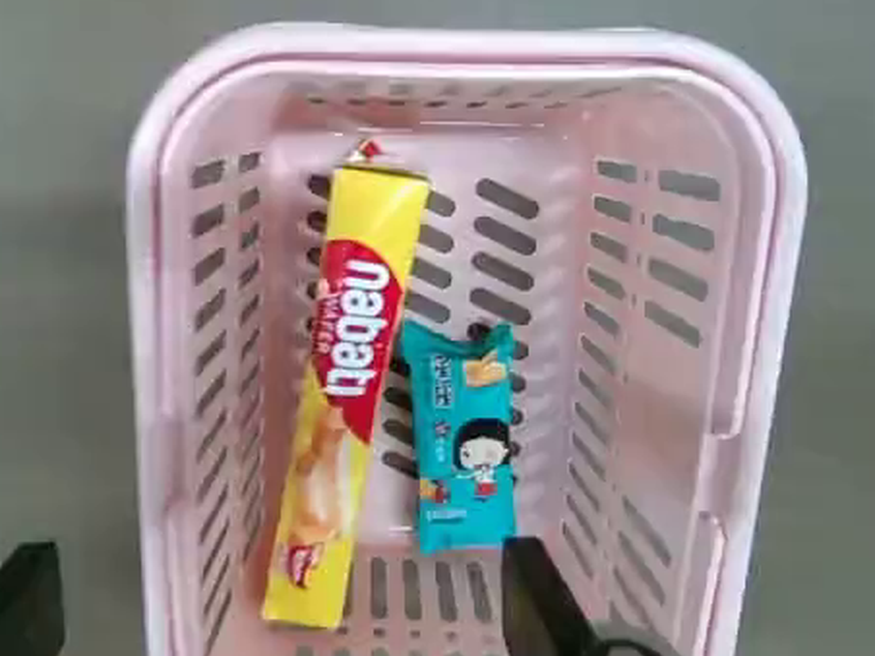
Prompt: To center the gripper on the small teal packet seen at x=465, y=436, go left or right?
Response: right

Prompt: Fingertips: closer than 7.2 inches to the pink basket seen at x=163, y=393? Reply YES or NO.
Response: YES

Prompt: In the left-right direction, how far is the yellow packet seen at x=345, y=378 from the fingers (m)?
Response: right 0.014

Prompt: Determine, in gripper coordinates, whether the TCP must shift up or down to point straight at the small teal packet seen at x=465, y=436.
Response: down

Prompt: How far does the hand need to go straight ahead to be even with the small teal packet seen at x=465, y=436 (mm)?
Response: 201

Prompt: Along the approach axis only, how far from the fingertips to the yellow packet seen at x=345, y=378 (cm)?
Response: 13.9

